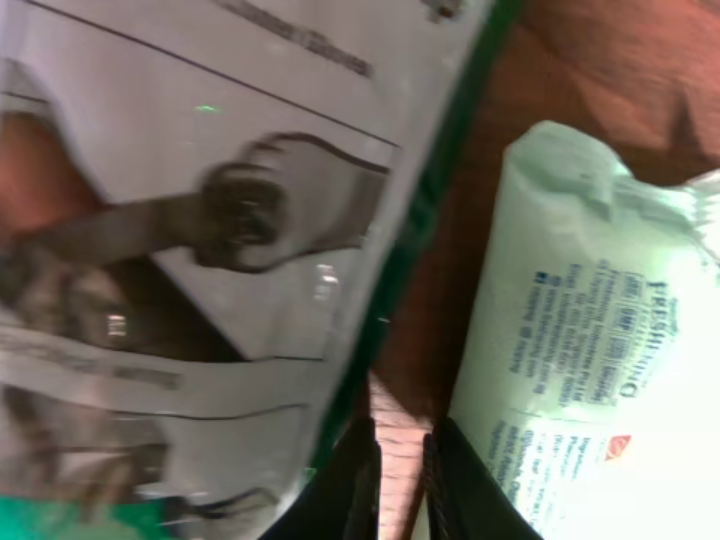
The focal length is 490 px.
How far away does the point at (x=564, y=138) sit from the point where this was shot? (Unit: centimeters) Approximately 8.4 centimeters.
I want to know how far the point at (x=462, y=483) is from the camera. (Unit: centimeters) Approximately 6.5 centimeters.
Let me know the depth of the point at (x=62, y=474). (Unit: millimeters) Approximately 72 millimeters.
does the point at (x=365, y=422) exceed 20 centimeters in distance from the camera No.
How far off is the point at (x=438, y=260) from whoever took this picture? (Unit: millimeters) Approximately 90 millimeters.
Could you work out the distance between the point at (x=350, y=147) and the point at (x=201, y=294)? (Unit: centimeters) Approximately 2.8 centimeters.
